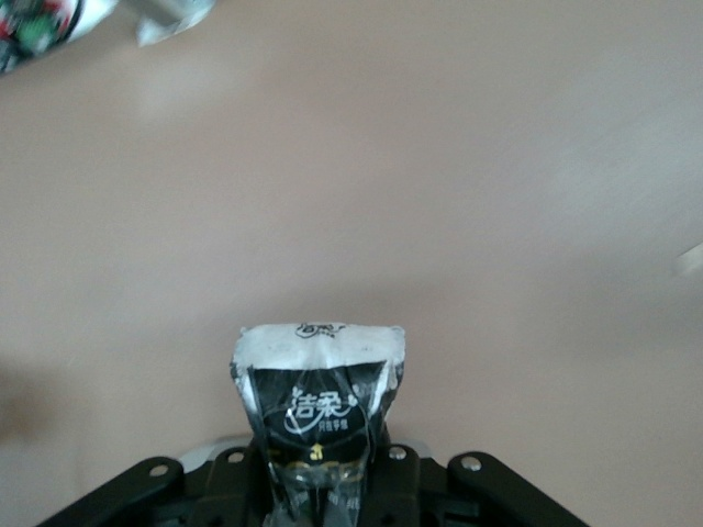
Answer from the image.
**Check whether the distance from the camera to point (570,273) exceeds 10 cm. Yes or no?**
Yes

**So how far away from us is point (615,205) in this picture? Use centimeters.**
30.5 cm

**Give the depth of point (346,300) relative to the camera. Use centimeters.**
36.0 cm

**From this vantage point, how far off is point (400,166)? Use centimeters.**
34.4 cm

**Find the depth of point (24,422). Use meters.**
0.462 m

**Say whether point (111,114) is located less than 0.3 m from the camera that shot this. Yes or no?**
No

